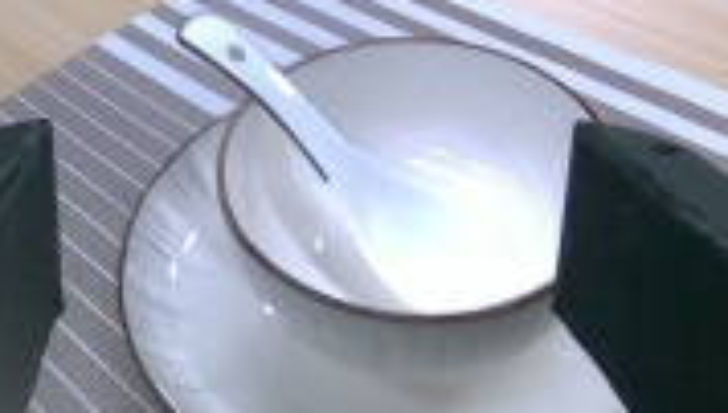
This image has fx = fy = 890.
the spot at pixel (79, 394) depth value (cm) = 29
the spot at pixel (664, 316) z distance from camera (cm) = 9
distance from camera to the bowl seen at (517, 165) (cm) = 29
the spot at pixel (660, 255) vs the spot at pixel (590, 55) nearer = spot at pixel (660, 255)
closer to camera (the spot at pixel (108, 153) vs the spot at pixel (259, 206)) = spot at pixel (259, 206)
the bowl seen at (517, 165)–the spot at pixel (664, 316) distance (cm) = 21
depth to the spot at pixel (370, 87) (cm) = 30
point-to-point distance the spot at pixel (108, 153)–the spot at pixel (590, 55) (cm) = 22
